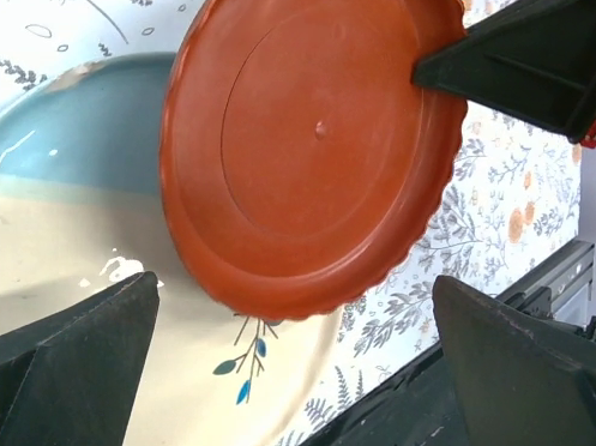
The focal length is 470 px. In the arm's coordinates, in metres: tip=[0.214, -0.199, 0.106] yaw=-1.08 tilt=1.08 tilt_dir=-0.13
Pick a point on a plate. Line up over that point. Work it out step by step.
Plate: at (306, 158)
Going straight down, the gripper lands at: (204, 268)
Offset right in the image: about 0.054 m
Offset up in the image: about 0.045 m
Image right, in the arm's axes = (cos(yaw), sin(yaw)) = (cos(-1.08), sin(-1.08)) = (0.471, -0.882)
Image up, in the arm's axes = (-sin(yaw), cos(yaw)) = (0.882, 0.471)
Move = offset right * image right + offset up * image up = 0.054 * (0.471, -0.882) + 0.045 * (0.882, 0.471) = (0.065, -0.026) m
New position = tip + move = (0.214, -0.199) + (0.065, -0.026) = (0.279, -0.225) m
Length of the move = sqrt(0.065^2 + (-0.026)^2) = 0.070 m
Lined up before the move (within 0.02 m)? 0.070 >= 0.02, so no
